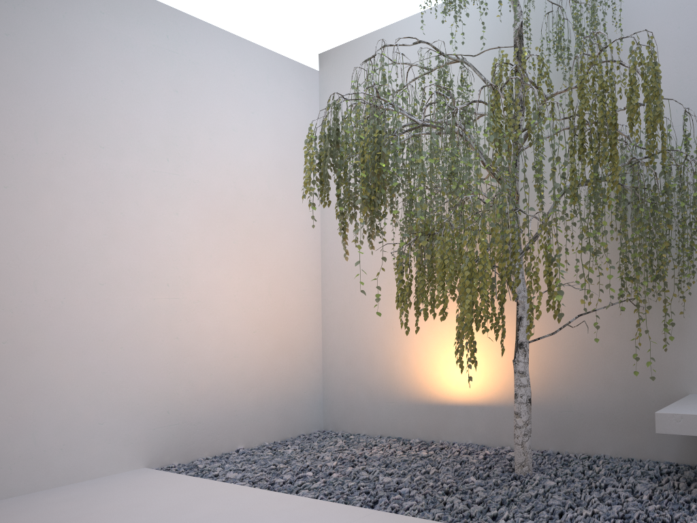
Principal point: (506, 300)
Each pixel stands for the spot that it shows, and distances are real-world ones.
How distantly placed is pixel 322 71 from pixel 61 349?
307 cm

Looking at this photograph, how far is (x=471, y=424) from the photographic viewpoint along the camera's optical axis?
4225 millimetres

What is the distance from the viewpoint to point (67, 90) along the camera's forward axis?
3508 millimetres

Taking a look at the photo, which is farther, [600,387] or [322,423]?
[322,423]

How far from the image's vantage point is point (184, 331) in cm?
405

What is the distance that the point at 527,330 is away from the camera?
2.40 metres

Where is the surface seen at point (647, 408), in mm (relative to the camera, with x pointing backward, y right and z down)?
(-3537, 866, 671)

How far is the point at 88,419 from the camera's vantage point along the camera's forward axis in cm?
353

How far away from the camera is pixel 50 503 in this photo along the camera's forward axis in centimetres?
305

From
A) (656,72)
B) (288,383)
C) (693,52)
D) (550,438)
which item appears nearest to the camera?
(656,72)

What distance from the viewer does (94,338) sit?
3.58 metres

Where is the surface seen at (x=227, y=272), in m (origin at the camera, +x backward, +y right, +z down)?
(-4.35, -2.15, -0.21)

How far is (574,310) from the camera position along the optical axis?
3809 millimetres

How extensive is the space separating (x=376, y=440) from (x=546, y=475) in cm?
173

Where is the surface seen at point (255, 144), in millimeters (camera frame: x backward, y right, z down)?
(-4599, -2065, -1254)

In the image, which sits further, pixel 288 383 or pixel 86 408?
pixel 288 383

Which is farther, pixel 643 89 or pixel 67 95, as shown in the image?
pixel 67 95

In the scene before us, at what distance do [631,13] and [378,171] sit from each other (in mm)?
2081

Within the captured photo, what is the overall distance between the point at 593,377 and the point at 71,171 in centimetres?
351

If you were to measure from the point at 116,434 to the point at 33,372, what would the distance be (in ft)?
2.02

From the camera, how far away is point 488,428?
13.6 ft

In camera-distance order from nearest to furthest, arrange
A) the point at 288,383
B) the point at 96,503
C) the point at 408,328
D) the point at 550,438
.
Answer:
1. the point at 408,328
2. the point at 96,503
3. the point at 550,438
4. the point at 288,383

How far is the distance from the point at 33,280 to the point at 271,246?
1.62 m
